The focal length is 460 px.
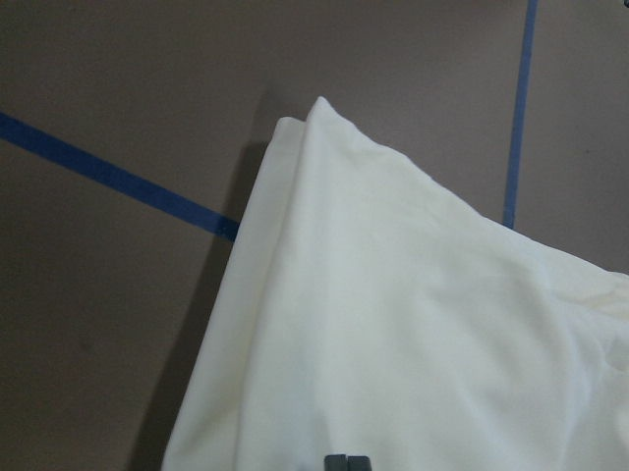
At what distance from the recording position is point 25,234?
0.565 ft

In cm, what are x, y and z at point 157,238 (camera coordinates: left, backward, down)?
(6.6, -19.3, 0.0)

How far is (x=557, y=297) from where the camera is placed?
0.27 m

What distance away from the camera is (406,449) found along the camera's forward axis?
0.20 meters

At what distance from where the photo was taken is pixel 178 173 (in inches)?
8.06

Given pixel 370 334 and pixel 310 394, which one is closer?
pixel 310 394

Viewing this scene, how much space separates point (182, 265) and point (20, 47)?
11.3 cm

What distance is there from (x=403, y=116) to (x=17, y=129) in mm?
198

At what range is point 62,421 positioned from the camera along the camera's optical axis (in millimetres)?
162

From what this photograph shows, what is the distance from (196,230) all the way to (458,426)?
15.2 cm

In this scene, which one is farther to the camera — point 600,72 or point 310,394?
point 600,72

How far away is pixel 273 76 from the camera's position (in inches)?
9.52

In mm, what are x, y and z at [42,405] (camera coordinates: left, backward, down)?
(96, -160, 59)

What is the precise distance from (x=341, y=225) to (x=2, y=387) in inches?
5.82

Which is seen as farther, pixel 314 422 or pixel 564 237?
pixel 564 237

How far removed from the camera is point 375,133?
0.855 feet

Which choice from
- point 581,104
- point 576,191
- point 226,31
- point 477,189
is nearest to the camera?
point 226,31

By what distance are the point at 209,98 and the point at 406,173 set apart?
10.8cm

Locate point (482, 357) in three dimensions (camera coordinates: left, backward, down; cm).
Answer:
(-8.6, -23.6, 6.2)

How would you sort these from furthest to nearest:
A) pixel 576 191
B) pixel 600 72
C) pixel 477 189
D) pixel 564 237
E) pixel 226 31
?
1. pixel 600 72
2. pixel 576 191
3. pixel 564 237
4. pixel 477 189
5. pixel 226 31

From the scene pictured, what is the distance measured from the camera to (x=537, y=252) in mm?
282

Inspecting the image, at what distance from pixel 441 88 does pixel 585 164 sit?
0.14 meters

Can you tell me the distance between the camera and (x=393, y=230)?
237mm
